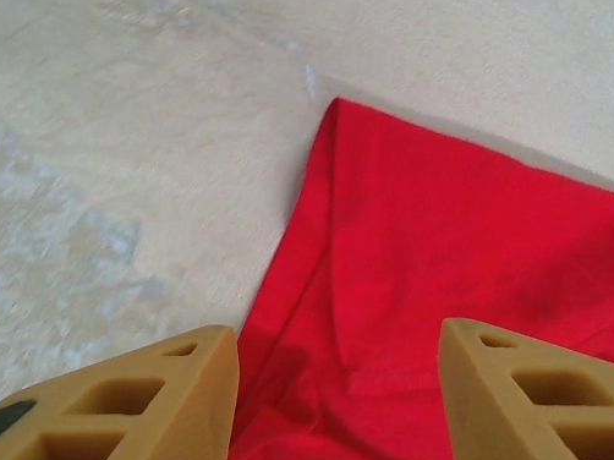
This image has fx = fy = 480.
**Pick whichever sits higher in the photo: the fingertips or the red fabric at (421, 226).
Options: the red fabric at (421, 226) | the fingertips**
the red fabric at (421, 226)

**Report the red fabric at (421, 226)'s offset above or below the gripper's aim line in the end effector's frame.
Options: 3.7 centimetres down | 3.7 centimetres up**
3.7 centimetres down

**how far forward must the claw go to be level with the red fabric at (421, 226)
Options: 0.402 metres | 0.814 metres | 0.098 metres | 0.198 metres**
0.098 metres

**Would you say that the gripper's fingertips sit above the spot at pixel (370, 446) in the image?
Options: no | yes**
yes

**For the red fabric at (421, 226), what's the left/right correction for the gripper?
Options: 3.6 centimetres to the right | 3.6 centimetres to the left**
3.6 centimetres to the right

